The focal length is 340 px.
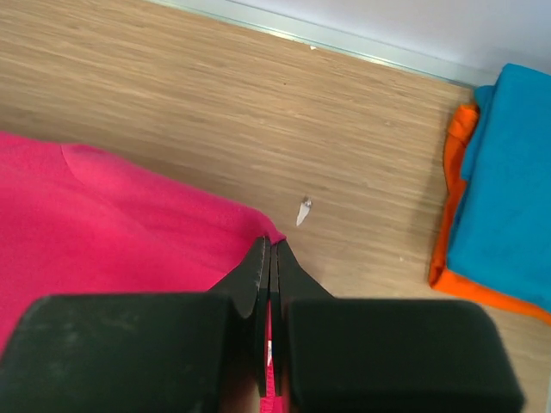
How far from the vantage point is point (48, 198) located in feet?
0.826

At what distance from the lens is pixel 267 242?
13.8 centimetres

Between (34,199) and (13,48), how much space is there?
22.3 cm

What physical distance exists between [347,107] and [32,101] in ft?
1.117

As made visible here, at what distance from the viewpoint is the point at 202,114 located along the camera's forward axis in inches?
14.39

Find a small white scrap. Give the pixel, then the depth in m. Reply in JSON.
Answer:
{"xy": [303, 211], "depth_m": 0.359}

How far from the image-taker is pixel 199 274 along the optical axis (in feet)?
0.784

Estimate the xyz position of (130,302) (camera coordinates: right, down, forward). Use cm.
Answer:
(-1.5, 1.0, 3.5)

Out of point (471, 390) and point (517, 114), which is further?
point (517, 114)

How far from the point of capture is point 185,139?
0.361m

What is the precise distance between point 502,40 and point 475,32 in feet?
0.103

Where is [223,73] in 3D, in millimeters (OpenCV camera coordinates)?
(-59, -147, 372)

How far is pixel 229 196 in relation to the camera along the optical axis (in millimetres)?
357

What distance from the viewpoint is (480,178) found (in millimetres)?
309

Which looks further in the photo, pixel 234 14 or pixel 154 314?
pixel 234 14

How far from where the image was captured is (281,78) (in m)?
0.376

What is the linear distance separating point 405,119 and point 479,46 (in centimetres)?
11.3

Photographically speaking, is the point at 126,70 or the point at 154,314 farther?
the point at 126,70
